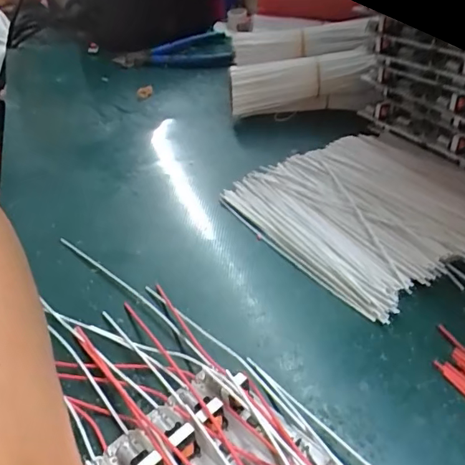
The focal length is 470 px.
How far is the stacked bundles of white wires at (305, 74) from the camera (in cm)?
39.0
